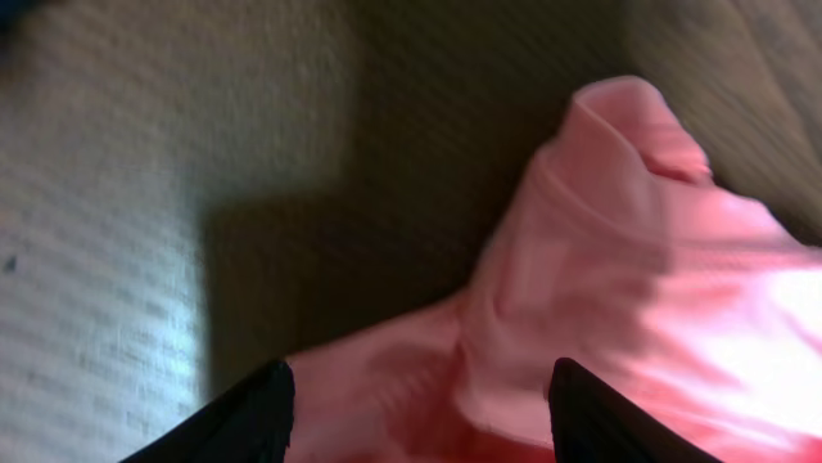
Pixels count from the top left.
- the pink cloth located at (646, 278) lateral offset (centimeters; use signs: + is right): 6.3
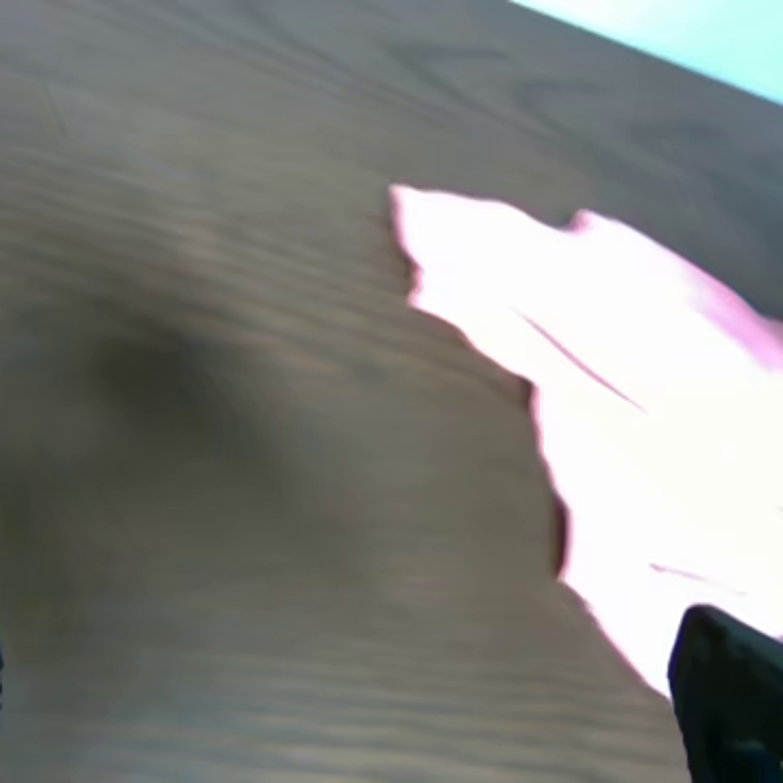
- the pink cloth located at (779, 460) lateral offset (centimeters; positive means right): 28.6
